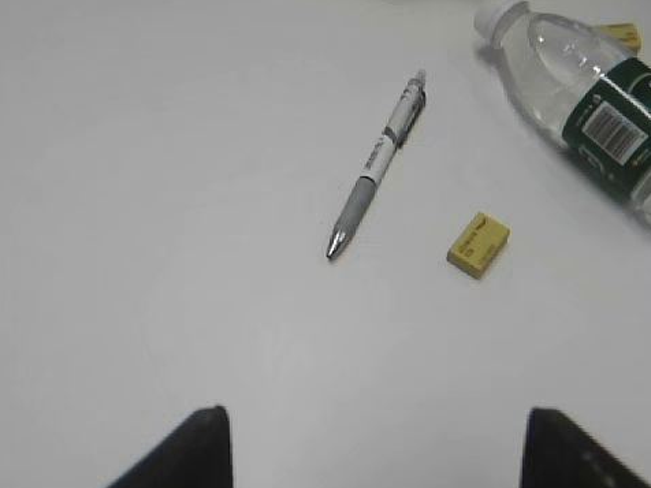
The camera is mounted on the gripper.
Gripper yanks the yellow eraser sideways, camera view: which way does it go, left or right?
left
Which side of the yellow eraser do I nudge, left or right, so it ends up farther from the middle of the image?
left
